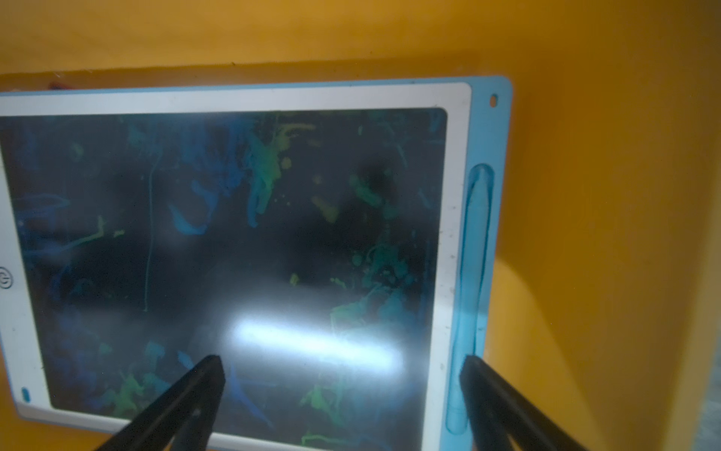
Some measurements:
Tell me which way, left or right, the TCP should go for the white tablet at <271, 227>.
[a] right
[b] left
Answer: b
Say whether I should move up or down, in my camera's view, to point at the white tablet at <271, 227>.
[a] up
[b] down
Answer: a
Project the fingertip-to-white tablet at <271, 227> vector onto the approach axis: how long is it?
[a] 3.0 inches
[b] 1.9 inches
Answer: b
